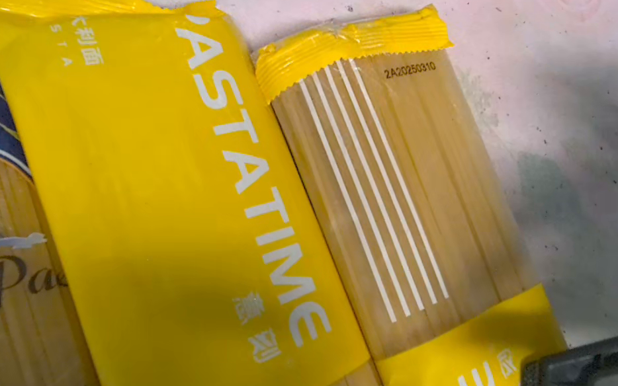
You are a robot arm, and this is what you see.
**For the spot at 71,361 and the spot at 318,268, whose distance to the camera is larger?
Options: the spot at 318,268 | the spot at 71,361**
the spot at 318,268

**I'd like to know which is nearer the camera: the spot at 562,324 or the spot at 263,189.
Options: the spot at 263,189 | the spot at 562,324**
the spot at 263,189

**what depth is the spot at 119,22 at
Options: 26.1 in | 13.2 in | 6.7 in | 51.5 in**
6.7 in

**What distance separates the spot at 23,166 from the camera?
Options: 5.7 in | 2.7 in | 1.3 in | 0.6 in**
5.7 in

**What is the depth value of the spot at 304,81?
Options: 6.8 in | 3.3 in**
6.8 in

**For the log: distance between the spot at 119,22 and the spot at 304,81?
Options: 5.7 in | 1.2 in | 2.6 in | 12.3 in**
2.6 in

